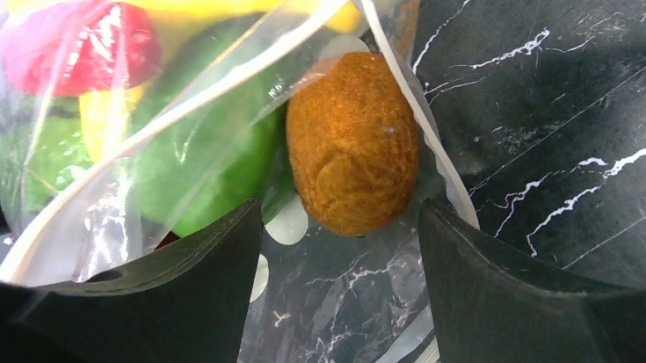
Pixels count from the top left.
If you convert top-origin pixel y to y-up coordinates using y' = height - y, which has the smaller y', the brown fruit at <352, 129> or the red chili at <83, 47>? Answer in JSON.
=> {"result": "the brown fruit"}
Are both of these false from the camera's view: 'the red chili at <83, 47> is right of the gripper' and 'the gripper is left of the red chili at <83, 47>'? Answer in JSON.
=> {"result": "yes"}
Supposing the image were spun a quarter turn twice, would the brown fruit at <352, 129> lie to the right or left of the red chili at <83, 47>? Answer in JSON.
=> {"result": "left"}
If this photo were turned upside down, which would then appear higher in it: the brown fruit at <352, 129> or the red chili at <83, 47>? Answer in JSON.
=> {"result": "the brown fruit"}
